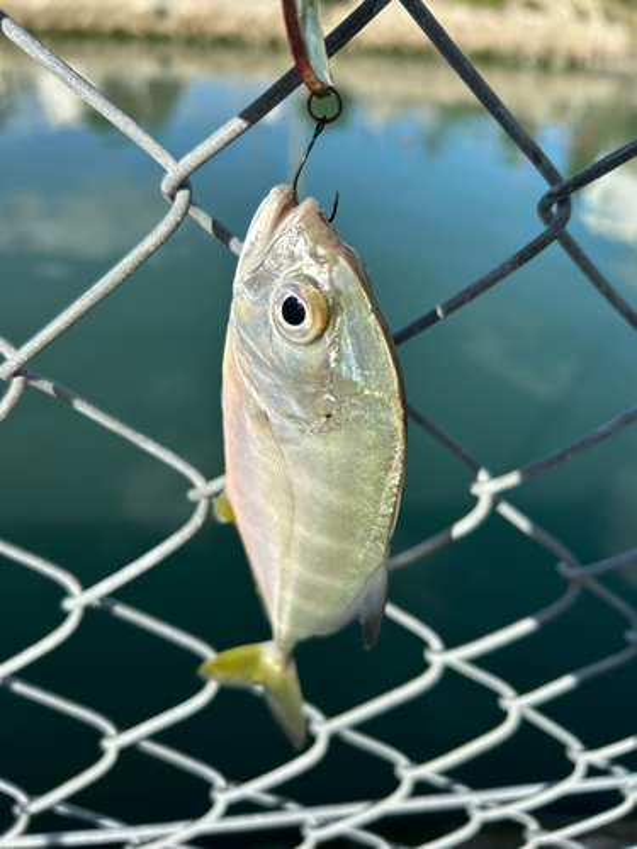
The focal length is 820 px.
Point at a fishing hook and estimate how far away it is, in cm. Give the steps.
Position in the image: (316, 134)
Edges: (326, 89), (330, 223)
Size in pixels = sqrt((330 - 326)^2 + (223 - 89)^2) = 134 px
Actual size ≈ 3.0 cm
Distance = focal length * actual size / size in pixels = 820 * 3.0 / 134 = 18.4 cm
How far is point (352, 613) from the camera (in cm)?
23.9
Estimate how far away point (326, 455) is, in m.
0.21
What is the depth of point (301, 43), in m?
0.16
